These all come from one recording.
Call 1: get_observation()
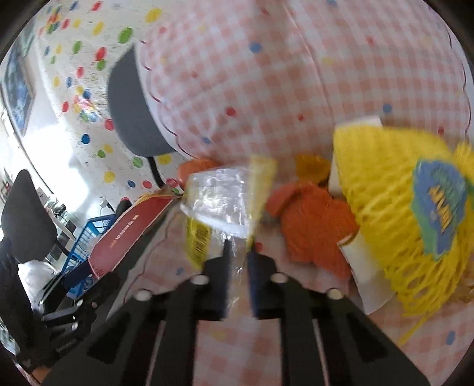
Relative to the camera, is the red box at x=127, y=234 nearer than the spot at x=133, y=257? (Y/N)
Y

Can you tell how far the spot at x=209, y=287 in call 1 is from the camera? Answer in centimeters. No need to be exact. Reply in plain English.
That's 8 cm.

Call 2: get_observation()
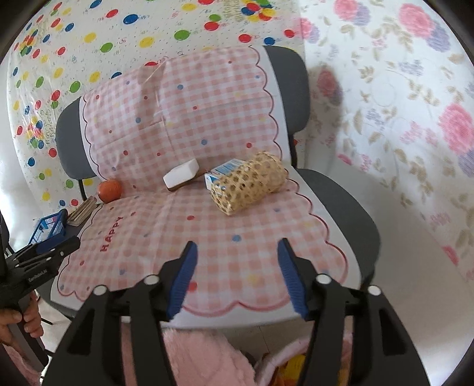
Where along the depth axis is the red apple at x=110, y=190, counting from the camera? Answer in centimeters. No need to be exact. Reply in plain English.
About 44 cm.

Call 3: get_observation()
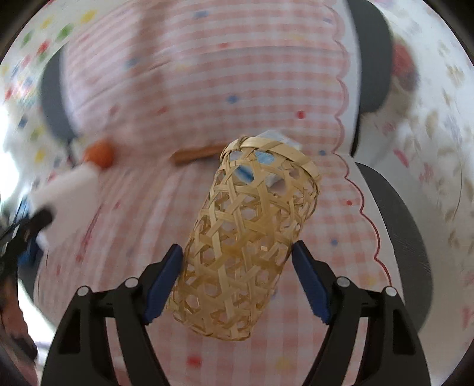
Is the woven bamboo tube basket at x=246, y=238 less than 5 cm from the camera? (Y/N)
N

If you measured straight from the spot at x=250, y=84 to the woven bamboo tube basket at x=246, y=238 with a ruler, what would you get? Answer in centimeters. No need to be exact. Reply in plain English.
I get 25 cm.

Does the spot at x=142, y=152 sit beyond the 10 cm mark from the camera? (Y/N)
Y

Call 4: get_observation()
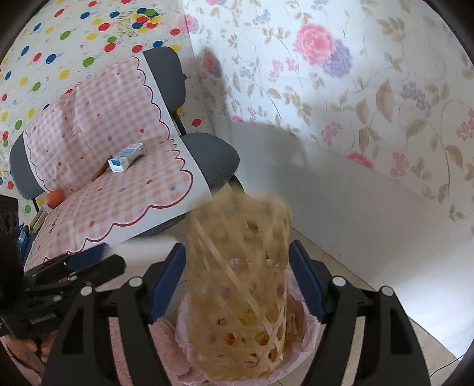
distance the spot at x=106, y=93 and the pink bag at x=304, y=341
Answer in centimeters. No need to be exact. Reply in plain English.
Approximately 81 cm.

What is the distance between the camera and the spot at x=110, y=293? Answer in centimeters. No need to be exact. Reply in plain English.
Looks like 6 cm.

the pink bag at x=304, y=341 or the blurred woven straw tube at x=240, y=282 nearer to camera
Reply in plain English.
The nearer one is the blurred woven straw tube.

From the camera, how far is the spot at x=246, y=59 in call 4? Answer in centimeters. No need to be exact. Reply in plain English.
Roughly 45 cm.

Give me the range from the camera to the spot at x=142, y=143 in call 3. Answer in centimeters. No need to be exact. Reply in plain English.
About 31 cm.

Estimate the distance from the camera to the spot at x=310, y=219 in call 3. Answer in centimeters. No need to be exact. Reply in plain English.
Looks like 22 cm.

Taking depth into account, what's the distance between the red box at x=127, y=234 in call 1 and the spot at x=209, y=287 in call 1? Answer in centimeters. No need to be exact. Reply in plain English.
About 14 cm, straight-line.

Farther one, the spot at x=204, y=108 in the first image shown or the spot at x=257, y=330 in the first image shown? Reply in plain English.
I'd go with the spot at x=204, y=108 in the first image shown.

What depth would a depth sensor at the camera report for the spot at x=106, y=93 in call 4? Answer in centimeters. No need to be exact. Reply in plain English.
I'd estimate 40 cm.

